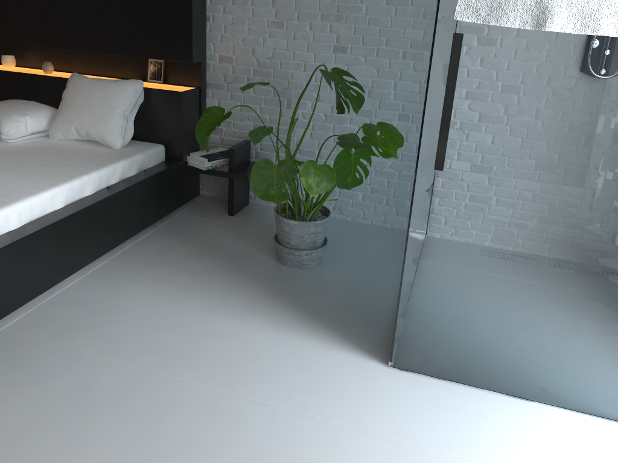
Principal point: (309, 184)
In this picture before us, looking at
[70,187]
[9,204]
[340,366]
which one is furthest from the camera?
[70,187]

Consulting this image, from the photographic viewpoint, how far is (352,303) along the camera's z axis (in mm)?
2519

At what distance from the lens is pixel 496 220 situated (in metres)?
1.79

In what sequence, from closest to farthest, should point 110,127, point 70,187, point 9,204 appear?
1. point 9,204
2. point 70,187
3. point 110,127

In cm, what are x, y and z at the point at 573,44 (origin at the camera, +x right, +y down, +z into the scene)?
(78, -41, 157)

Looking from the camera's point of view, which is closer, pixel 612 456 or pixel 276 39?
pixel 612 456

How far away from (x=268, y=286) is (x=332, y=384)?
756mm

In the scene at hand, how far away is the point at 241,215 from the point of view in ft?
11.3

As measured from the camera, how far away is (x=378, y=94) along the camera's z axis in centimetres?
320

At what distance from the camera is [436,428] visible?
5.89 ft

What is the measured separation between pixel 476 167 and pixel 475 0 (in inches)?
20.7

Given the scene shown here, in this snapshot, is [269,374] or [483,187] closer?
[483,187]

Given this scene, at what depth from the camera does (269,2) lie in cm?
323

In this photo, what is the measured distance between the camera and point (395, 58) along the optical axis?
3.11 meters

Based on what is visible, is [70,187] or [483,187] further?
[70,187]

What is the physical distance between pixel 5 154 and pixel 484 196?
2.55 metres

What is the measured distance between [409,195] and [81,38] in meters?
2.35

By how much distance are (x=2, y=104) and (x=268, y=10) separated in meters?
1.74

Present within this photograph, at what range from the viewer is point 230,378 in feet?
6.46

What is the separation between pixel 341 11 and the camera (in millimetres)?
3120

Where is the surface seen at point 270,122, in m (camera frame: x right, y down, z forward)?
(-0.25, -0.40, 3.46)

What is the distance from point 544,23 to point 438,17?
307mm

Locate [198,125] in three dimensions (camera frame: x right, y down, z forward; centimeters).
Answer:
(-53, -29, 259)
